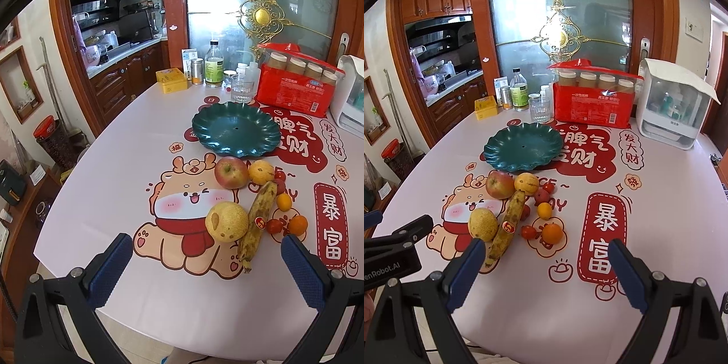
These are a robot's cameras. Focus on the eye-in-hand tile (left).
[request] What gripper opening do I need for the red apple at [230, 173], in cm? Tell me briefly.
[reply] The width of the red apple at [230, 173] is 6.3 centimeters.
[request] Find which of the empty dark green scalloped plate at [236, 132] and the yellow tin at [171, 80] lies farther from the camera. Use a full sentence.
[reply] In terms of distance to the camera, between the empty dark green scalloped plate at [236, 132] and the yellow tin at [171, 80] the larger belongs to the yellow tin.
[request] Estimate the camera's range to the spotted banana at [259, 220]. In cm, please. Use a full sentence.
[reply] The z-distance from the camera to the spotted banana at [259, 220] is 27.9 centimeters.
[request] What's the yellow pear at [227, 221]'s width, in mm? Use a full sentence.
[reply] To grasp the yellow pear at [227, 221], the gripper must open about 67 millimeters.
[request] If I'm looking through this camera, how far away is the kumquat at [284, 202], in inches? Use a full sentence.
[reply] From the viewpoint of this photo, the kumquat at [284, 202] is 12.5 inches away.
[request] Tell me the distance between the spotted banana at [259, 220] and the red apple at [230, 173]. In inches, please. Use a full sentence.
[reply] Measured point to point, the spotted banana at [259, 220] and the red apple at [230, 173] are 4.0 inches apart.
